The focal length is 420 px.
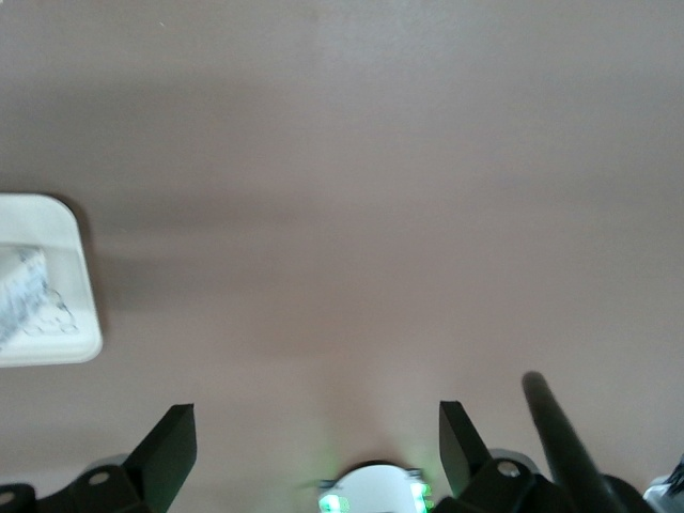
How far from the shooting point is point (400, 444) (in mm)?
705

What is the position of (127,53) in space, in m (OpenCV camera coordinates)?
(-0.212, -0.200, 0.401)

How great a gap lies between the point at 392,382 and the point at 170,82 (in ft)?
1.639

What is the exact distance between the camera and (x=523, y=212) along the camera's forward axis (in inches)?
21.52

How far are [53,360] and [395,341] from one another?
1.493 feet

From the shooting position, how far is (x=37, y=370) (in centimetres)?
53.6

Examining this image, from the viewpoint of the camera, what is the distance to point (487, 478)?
101 millimetres

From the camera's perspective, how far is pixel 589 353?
26.87 inches

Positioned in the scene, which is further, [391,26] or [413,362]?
[413,362]

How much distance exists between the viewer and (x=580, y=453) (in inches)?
5.82

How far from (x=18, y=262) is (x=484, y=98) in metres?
0.549

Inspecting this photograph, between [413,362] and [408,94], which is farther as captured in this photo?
[413,362]

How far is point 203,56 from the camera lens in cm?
41.2

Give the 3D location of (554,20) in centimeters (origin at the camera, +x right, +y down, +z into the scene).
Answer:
(22.9, -26.0, 44.8)

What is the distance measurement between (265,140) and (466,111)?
23.3cm

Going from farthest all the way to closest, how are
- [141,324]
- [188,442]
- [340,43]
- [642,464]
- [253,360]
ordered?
[642,464]
[253,360]
[141,324]
[340,43]
[188,442]

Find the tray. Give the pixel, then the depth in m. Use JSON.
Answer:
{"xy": [55, 344], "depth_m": 0.518}

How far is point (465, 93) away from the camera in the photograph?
46.8cm
